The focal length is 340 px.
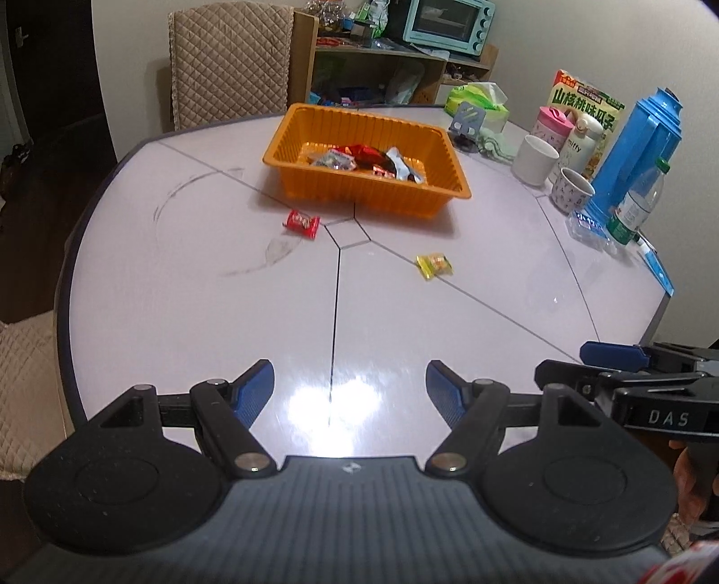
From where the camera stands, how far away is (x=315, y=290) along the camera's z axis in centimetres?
36.9

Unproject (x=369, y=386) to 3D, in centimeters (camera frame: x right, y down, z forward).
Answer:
(1.7, 9.8, 31.0)

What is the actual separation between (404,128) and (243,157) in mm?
280

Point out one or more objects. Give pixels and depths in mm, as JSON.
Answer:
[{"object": "table", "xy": [180, 315], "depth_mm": 321}]

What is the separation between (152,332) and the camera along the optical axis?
0.991 feet

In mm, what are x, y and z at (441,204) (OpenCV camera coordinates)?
(126, -111, 448)

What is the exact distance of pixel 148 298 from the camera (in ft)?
1.064

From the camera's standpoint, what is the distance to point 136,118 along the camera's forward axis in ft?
3.574

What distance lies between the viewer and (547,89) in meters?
1.064

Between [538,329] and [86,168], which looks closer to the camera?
[538,329]

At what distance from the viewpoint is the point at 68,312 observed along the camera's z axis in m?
0.289

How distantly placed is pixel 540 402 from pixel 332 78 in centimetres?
162.0

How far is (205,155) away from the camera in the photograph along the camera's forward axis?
501 millimetres

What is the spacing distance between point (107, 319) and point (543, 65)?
1614mm

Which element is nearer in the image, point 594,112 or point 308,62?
point 594,112

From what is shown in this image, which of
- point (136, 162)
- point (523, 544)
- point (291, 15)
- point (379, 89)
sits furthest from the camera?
point (379, 89)

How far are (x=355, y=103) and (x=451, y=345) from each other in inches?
48.92

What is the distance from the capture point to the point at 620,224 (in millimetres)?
483
